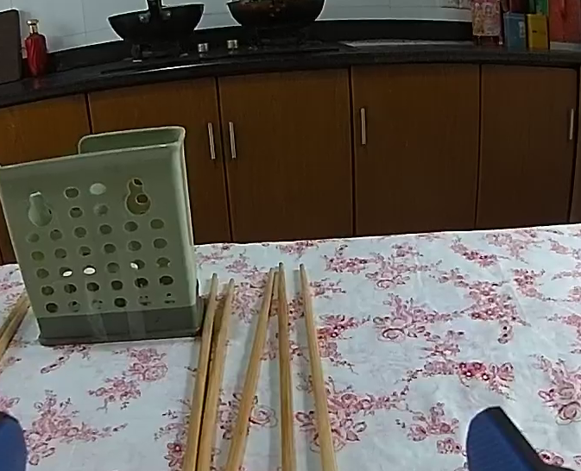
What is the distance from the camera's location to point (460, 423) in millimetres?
273

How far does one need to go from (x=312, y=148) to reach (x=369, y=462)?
1309 millimetres

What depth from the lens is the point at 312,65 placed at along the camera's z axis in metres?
1.42

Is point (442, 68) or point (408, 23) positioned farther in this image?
point (408, 23)

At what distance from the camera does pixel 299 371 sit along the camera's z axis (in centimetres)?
32.9

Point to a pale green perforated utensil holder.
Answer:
(103, 236)

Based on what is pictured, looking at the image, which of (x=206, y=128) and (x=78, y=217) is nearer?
(x=78, y=217)

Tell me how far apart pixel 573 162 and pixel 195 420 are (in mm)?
1703

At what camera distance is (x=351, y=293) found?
0.42 m

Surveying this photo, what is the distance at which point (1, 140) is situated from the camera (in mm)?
1378

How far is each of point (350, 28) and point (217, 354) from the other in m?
1.81

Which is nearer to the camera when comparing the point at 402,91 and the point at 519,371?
the point at 519,371

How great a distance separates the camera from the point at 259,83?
1.42m

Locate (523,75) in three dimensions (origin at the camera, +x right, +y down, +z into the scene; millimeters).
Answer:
(725, -501, 1484)

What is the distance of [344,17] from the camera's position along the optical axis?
189.6cm

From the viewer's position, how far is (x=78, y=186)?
320 mm

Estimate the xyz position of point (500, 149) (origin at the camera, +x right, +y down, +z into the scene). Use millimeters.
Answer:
(659, -274, 1562)

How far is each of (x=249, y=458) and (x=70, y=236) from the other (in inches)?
7.39
